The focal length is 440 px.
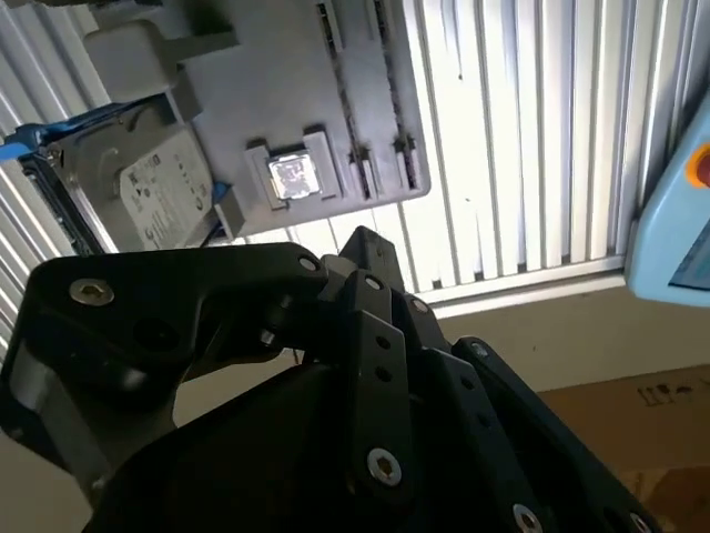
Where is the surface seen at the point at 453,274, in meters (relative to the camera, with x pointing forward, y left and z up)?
(0.413, -0.093, -0.009)

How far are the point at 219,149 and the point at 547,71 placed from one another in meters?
0.25

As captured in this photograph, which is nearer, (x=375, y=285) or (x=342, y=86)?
(x=375, y=285)

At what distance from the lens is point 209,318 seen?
0.299 feet

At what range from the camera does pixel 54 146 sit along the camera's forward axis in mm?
203

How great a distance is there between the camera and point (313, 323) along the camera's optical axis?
111mm

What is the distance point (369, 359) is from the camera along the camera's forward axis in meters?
0.08

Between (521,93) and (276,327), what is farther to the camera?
(521,93)

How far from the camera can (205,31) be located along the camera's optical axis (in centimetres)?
30.2

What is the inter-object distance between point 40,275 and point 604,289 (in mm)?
447

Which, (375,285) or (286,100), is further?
(286,100)

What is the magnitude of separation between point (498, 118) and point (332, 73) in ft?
0.43

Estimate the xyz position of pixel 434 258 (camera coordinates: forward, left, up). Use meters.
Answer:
(0.405, -0.074, 0.007)

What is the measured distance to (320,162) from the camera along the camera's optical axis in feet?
1.12

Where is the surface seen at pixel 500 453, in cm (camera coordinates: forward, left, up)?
(7.4, -2.5, -3.2)

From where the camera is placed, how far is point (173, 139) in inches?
11.87

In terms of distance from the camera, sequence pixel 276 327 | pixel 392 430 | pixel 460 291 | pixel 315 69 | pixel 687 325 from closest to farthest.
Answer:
pixel 392 430, pixel 276 327, pixel 315 69, pixel 460 291, pixel 687 325

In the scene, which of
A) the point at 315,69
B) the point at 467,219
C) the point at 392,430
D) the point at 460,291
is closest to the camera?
the point at 392,430

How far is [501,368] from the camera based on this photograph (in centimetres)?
11.1

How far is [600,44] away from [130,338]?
363mm

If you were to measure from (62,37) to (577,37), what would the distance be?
367mm

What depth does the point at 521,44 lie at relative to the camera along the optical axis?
0.31 meters

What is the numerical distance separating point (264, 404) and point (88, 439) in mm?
26
